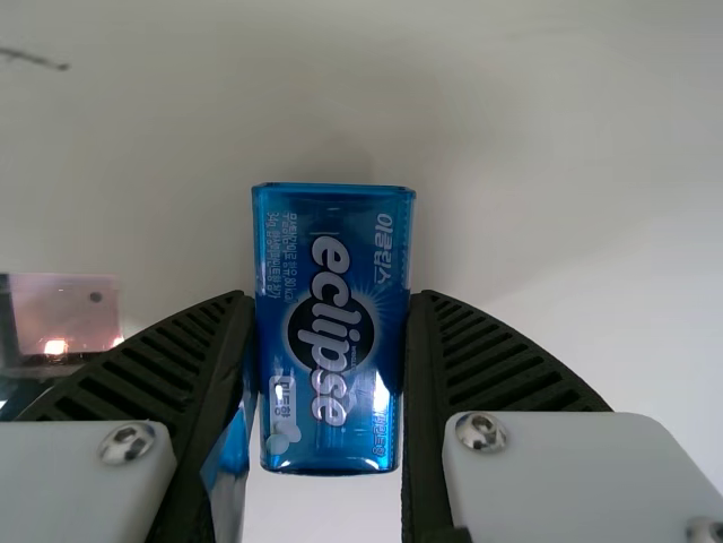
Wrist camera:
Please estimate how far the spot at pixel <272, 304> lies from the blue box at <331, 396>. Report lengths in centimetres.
approx. 2.8 cm
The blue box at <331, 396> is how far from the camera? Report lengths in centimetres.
approx. 11.2 cm
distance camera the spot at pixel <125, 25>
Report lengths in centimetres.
approx. 10.3 cm
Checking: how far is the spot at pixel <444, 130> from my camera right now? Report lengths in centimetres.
approx. 11.9 cm
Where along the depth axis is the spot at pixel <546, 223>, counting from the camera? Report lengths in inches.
approx. 5.1 in
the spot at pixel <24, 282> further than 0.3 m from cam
nope
